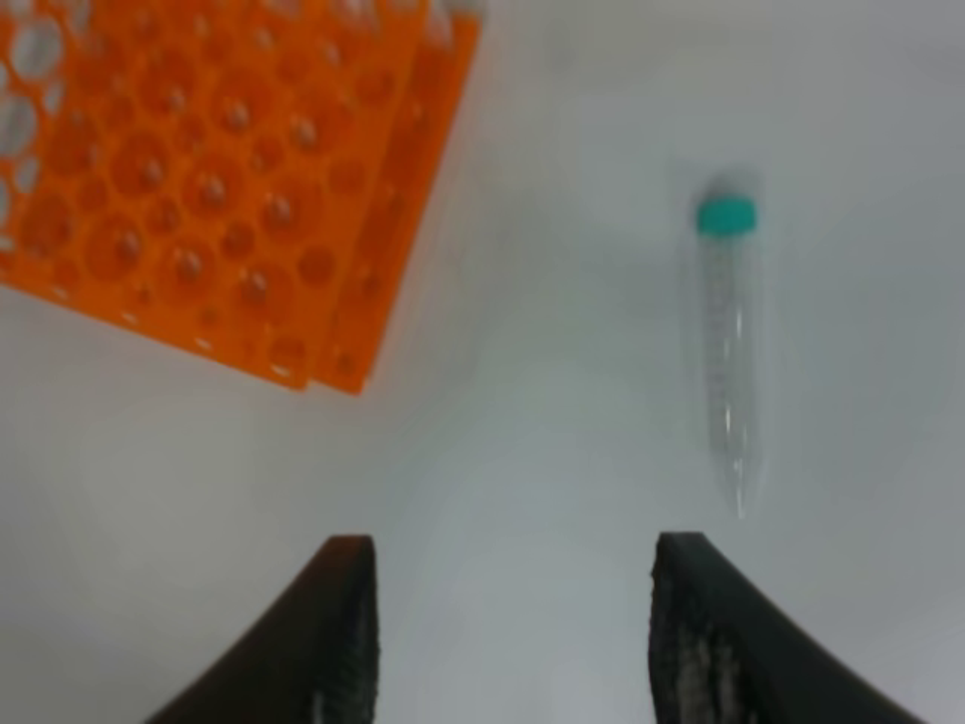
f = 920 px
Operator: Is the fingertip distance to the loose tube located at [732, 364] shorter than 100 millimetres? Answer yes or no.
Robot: no
